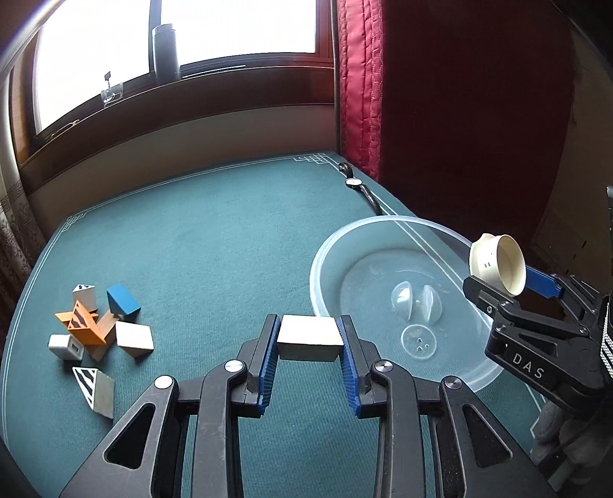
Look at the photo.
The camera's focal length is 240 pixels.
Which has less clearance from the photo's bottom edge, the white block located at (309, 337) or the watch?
the white block
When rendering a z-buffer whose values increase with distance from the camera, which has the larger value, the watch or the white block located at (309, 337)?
the watch
